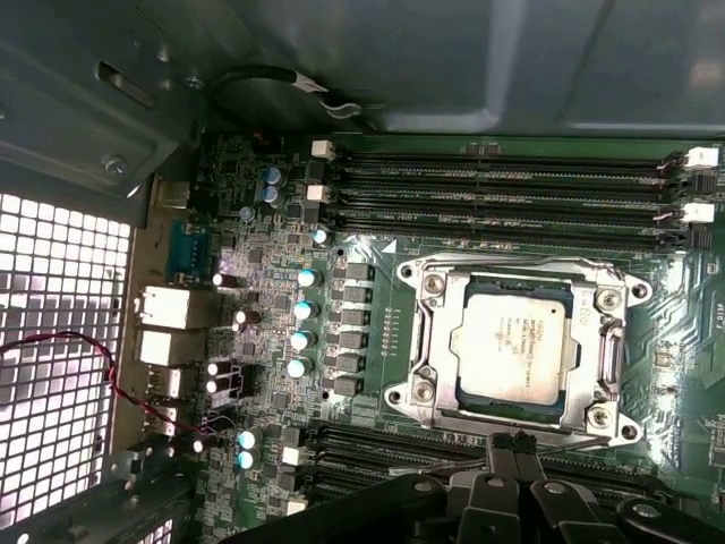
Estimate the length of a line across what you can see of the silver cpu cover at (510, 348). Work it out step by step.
Actual size: about 8.2 cm
Opposite edges: (413, 341), (622, 356)
Size in the image = sqrt((622 - 413)^2 + (356 - 341)^2) = 210 px
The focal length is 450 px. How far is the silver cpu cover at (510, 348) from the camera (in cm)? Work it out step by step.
Depth = focal length * actual size / size in the image = 450 * 8.2 / 210 = 17.6 cm
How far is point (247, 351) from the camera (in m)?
0.216
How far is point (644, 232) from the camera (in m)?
0.177
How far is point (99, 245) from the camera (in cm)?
17.8
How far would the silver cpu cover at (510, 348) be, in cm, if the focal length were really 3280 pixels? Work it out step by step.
Depth = focal length * actual size / size in the image = 3280 * 8.2 / 210 = 128.1 cm
